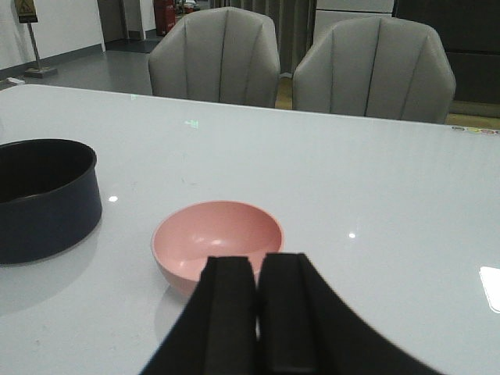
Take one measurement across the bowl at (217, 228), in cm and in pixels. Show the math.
True span ≈ 13.3 cm
Opposite edges: (156, 260), (279, 225)
Apparent span = √((279 − 156)² + (260 − 225)²) = 128 px
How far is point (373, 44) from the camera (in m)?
1.188
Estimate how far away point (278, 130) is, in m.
0.800
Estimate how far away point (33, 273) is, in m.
0.428
